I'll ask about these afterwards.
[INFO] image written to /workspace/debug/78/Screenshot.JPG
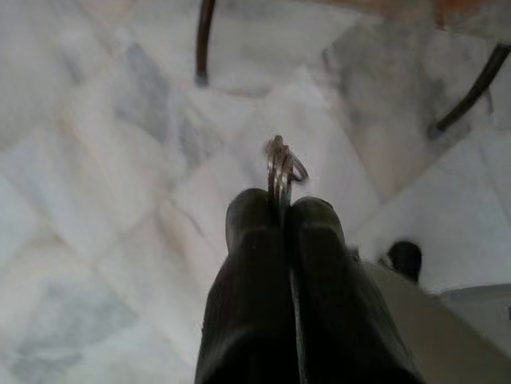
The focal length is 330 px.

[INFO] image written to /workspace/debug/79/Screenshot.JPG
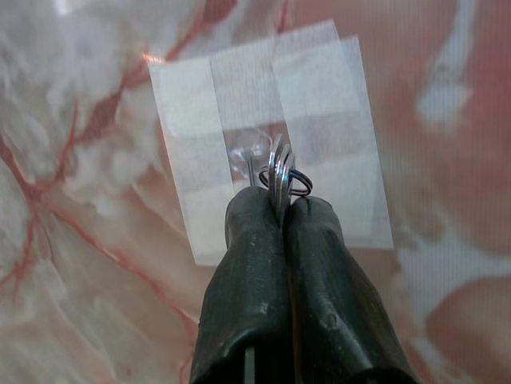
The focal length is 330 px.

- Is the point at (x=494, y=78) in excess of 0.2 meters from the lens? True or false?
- false
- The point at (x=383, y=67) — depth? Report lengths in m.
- roughly 0.119 meters
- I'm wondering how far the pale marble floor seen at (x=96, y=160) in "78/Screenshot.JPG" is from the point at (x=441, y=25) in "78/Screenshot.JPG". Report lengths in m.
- roughly 0.596 meters
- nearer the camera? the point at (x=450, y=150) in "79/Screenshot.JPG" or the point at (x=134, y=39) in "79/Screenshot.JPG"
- the point at (x=450, y=150) in "79/Screenshot.JPG"
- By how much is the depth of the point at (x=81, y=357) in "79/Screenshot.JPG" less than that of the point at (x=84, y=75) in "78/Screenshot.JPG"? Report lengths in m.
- 0.363 meters
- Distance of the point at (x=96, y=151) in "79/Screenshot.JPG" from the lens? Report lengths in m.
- roughly 0.187 meters
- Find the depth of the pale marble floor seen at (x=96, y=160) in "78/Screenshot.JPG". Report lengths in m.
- roughly 0.623 meters
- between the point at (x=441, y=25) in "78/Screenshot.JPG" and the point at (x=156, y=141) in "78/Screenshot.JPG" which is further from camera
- the point at (x=156, y=141) in "78/Screenshot.JPG"
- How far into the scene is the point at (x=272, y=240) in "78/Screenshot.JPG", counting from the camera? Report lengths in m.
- roughly 0.073 meters
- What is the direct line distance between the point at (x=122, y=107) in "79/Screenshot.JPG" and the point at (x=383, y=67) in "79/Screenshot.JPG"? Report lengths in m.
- roughly 0.129 meters
